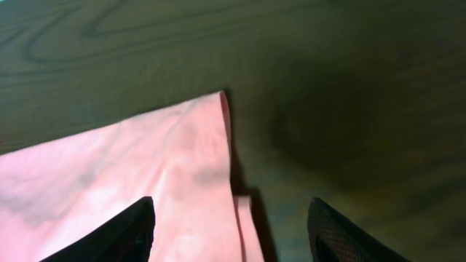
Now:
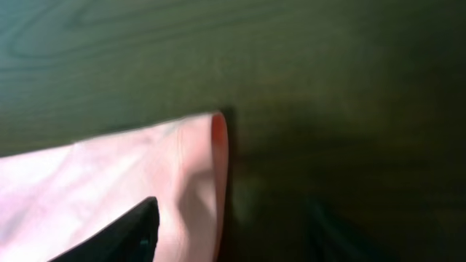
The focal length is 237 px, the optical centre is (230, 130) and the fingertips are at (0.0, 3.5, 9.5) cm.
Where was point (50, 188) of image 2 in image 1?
[112, 150]
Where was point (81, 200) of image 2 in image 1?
[140, 153]
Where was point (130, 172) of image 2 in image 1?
[171, 132]
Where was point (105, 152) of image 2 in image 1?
[149, 122]
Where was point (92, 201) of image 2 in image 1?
[148, 152]
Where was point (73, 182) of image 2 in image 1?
[129, 143]
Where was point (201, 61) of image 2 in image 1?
[203, 59]
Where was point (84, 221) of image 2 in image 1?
[144, 166]
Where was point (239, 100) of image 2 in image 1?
[234, 84]
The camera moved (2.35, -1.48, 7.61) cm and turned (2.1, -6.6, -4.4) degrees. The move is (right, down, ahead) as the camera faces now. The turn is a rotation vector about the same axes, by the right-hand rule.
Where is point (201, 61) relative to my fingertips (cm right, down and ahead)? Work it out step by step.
Same point in image 1: (203, 59)
Lens distortion: small
Without the rotation = (203, 59) rotated by (-2.1, 6.6, 4.4) degrees = (236, 68)
Parallax in x = 236 - 201 = 35 px
Pixels from centre = 236 - 230 = 6 px
Depth = (focal length · move right - pixels from centre · move ahead) / parallax = (237 · 2.35 - 6 · 7.61) / 35 = (556.95 - 45.66) / 35 = 511.29 / 35 = 14.6 cm
Right of the camera = (x - centre x) · depth / focal length = (201 - 230) · 14.6 / 237 = -1.8 cm
Down from the camera = (y - centre y) · depth / focal length = (61 - 130) · 14.6 / 237 = -4.3 cm
From the fingertips = (right, down, depth) - fingertips = (-1.8, -4.3, 14.6) - (0.0, 3.5, 9.5) = (-1.8, -7.8, 5.1) cm
Between the fingers? no
